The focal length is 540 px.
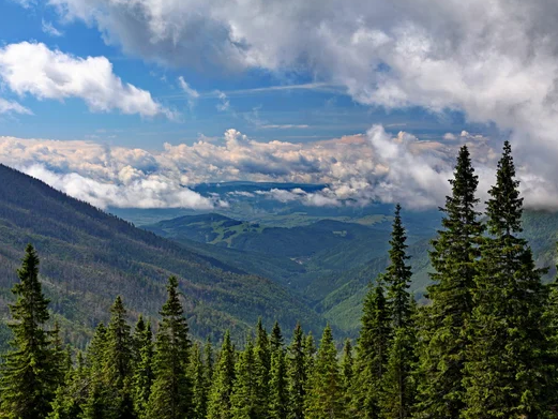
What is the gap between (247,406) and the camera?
68.1m

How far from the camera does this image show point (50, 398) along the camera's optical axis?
4794 cm

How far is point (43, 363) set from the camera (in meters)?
46.9

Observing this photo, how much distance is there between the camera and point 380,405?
44.4 metres

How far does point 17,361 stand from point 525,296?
132ft

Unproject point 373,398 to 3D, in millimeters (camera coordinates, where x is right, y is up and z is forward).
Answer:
(8129, -16247, 46758)

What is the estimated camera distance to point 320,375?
57308 millimetres

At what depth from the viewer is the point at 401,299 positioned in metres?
45.3

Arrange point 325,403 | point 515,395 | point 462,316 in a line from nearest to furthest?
point 515,395 < point 462,316 < point 325,403

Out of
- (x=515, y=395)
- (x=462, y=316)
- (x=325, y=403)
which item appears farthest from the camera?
(x=325, y=403)

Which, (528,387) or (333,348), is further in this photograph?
(333,348)

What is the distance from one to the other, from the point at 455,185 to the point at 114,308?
45.6 m

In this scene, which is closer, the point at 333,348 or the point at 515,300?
the point at 515,300

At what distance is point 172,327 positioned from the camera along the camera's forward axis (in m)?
58.3

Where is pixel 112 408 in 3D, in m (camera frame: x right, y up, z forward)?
(-18.75, -22.52, 61.71)

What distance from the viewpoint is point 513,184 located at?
1343 inches

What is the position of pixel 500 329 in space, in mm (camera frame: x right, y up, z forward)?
(13451, -7277, 32804)

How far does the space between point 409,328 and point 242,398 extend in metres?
30.9

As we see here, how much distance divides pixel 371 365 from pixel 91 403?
1155 inches

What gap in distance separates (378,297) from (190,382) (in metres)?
25.6

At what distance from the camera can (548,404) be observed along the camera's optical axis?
110 ft

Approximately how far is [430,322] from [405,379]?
5975 millimetres

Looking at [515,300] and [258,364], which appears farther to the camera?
[258,364]
